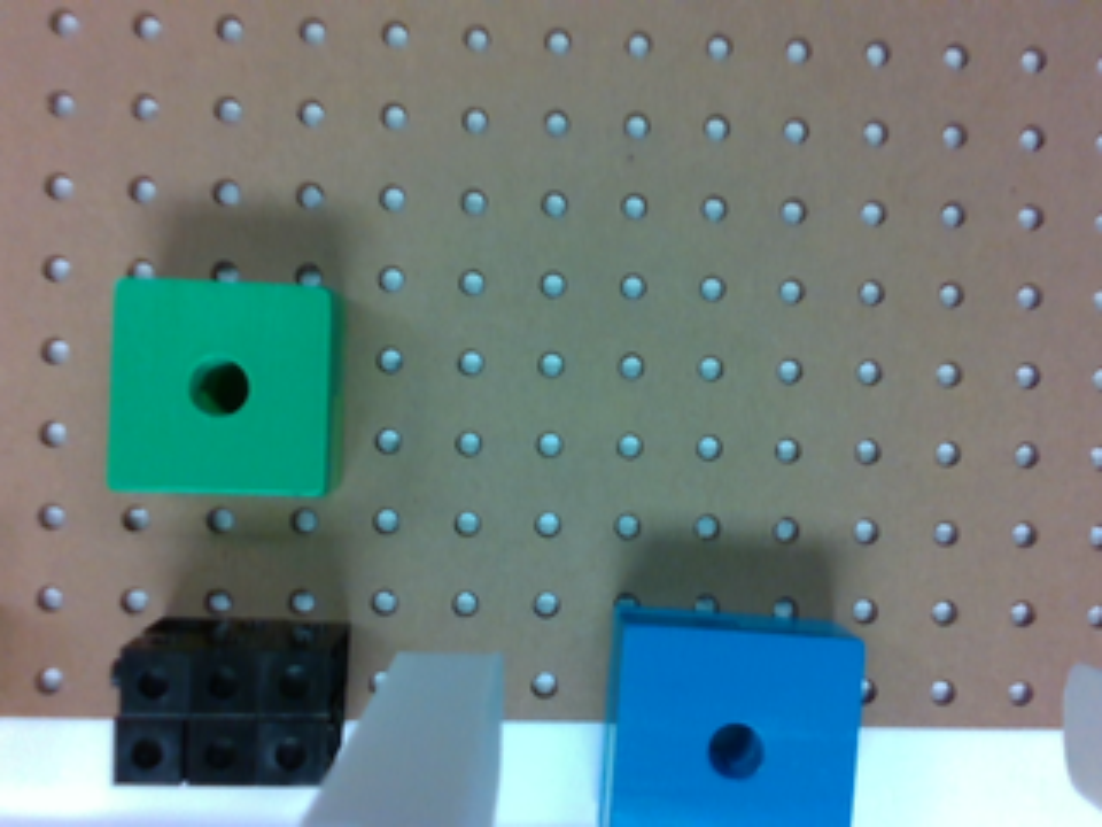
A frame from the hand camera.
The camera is 33.4 centimeters above the table.
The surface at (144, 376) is 3.0 centimeters above the table.
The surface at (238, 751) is 3.9 centimeters above the table.
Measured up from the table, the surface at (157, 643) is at 3.3 centimeters.
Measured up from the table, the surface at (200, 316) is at 3.1 centimeters.
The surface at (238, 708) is 3.9 centimeters above the table.
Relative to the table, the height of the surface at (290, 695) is 3.8 centimeters.
